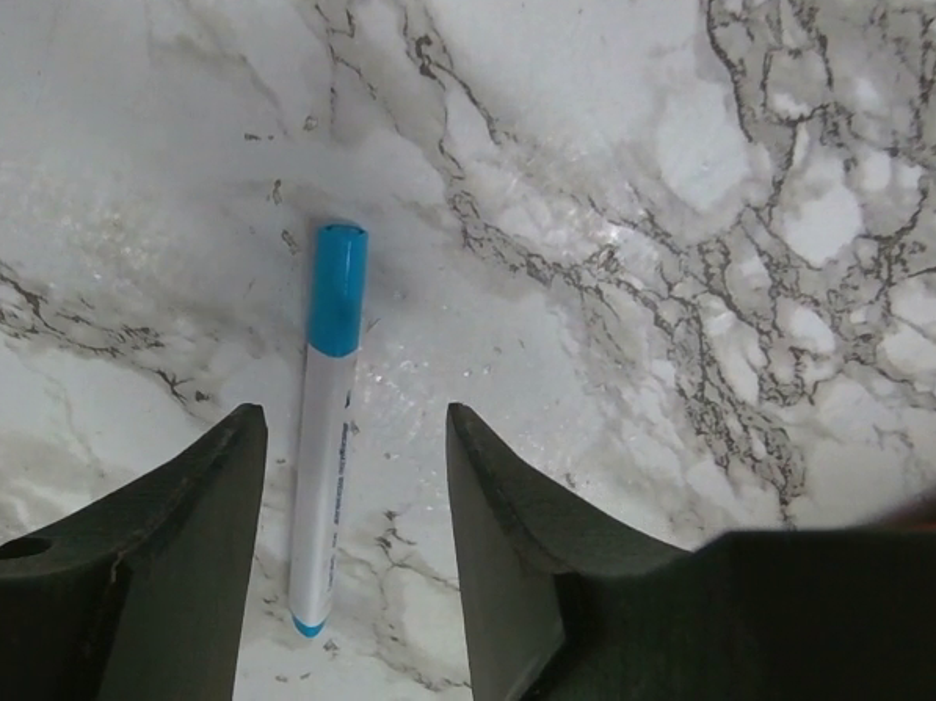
Which side of the frame, left or right, would you cut away to lose the blue-capped pen at (325, 419) while keeping the worktop at (687, 184)? left
Which way, right or left in the camera view, would the blue-capped pen at (325, 419) need to slide to close the horizontal gap with the worktop at (687, 184)? right
